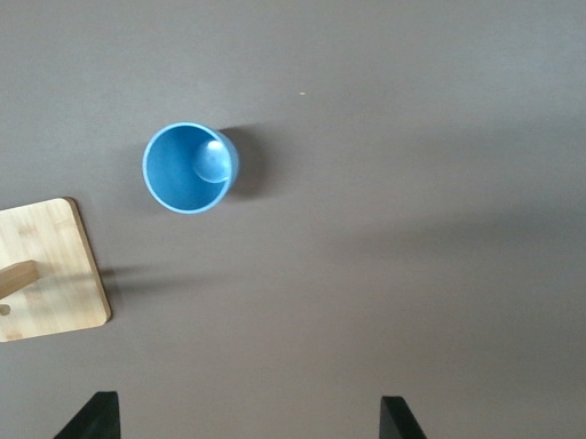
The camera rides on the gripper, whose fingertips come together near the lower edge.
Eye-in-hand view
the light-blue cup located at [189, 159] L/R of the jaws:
Left.
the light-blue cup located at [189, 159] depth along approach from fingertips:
32.7 cm.
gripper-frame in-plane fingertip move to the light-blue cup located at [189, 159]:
Left 8.6 cm, up 13.5 cm.
